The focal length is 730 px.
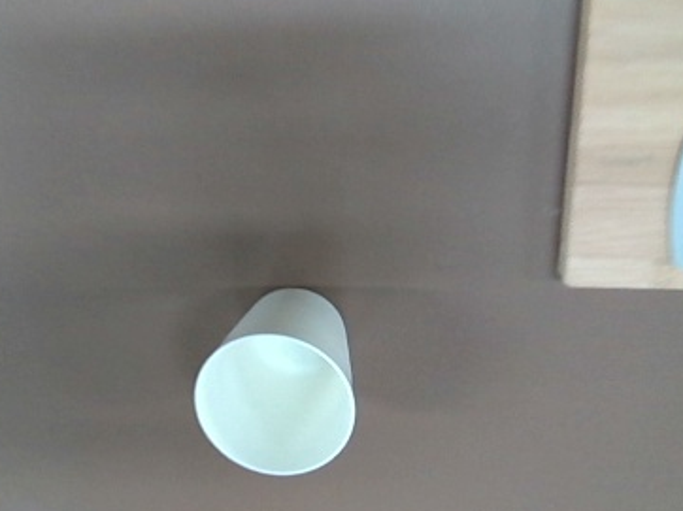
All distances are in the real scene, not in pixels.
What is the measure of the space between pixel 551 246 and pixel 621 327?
0.199 ft

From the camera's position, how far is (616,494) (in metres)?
0.432

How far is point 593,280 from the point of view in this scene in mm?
377

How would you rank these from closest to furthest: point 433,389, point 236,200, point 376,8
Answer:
point 376,8 → point 236,200 → point 433,389

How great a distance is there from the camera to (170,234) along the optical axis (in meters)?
0.397

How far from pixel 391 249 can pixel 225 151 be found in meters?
0.101

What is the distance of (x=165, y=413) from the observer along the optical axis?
0.437m

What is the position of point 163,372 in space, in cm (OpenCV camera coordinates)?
(-10.6, 6.9, 42.7)

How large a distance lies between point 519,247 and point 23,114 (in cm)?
27.1

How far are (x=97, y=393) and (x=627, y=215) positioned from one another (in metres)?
0.314

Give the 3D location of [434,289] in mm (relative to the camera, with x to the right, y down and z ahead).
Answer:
(50, 18, 397)

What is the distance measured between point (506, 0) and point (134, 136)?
0.645ft

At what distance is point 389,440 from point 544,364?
0.100 m

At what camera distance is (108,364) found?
0.428 m

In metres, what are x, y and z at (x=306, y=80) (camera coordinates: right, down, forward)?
(-0.018, -0.087, 0.364)

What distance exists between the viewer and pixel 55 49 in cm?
36.7

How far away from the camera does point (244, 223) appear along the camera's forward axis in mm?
392

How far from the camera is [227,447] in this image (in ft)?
1.151

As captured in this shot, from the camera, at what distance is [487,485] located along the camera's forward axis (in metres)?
0.437

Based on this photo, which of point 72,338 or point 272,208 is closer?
point 272,208

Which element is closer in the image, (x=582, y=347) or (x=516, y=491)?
(x=582, y=347)

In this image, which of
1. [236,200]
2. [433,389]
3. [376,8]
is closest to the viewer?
[376,8]

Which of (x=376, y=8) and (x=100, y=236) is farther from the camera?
(x=100, y=236)
